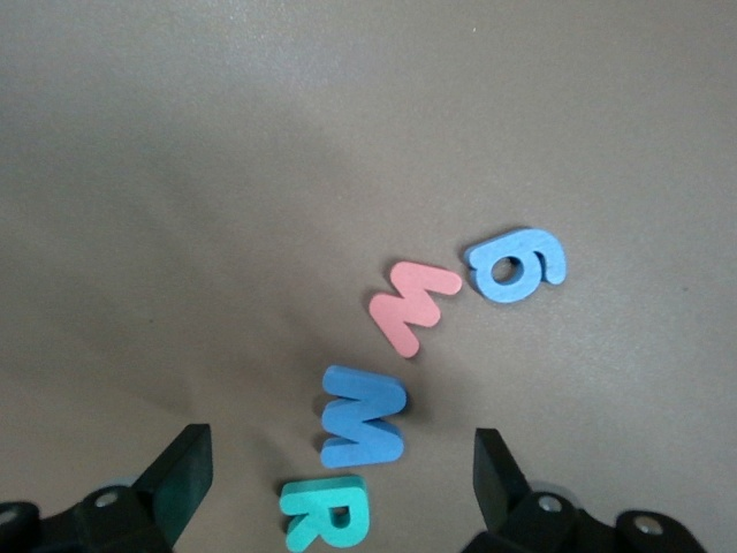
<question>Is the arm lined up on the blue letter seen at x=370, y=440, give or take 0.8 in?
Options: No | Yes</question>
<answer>Yes</answer>
